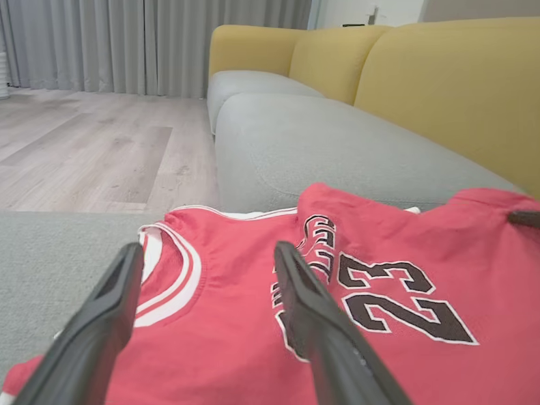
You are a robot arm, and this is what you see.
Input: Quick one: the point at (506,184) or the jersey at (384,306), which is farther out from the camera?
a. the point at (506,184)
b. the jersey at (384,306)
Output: a
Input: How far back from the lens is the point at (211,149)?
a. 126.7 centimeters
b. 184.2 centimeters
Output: b
